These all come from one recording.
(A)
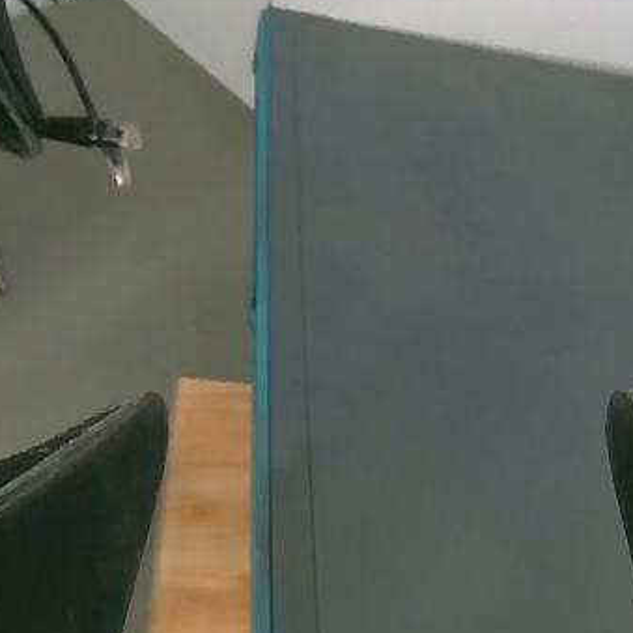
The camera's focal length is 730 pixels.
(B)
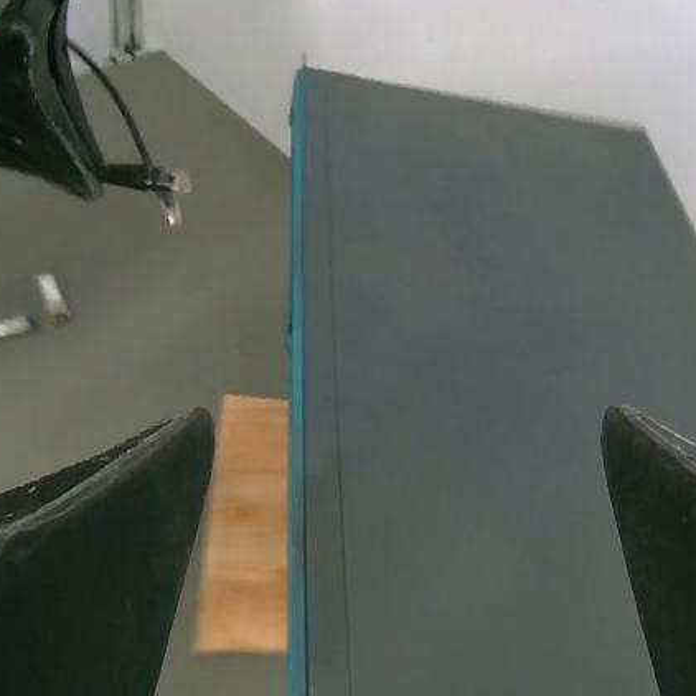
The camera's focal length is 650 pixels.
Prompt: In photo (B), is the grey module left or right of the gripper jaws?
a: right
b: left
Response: a: right

